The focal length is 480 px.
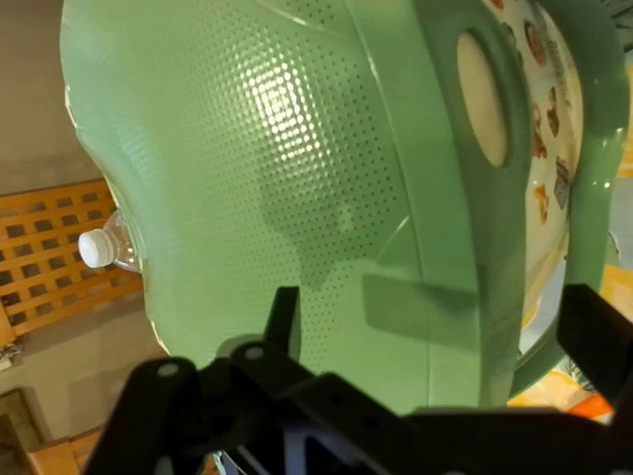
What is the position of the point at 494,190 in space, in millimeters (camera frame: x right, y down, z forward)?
(56, -15, 150)

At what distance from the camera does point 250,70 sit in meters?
0.17

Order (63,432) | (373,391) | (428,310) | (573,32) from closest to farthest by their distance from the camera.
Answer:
(428,310)
(373,391)
(573,32)
(63,432)

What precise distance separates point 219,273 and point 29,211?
1.41 metres

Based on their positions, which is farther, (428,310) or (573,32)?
(573,32)

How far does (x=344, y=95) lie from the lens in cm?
15.0

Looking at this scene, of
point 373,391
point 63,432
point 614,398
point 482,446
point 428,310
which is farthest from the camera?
point 63,432

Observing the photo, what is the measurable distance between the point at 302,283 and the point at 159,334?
0.460ft

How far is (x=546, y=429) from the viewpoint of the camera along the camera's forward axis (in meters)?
0.09

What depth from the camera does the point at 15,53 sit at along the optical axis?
1.60 m

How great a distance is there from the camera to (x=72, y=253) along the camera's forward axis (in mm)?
1482

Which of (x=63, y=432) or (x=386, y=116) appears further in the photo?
(x=63, y=432)

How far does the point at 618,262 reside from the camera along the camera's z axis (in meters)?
0.33

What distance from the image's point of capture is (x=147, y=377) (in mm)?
106

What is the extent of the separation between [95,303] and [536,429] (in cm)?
161.4

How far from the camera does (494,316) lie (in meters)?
0.16

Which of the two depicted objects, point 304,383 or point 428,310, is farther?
point 428,310

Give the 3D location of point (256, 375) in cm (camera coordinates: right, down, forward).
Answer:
(-1.3, 3.0, 10.7)

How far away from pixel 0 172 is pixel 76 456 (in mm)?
875

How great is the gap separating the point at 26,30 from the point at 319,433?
1.94 meters

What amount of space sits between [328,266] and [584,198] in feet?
0.49

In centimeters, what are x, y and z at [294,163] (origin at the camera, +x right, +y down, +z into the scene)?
(-0.8, -2.6, 17.1)

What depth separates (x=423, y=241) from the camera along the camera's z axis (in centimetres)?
14.9
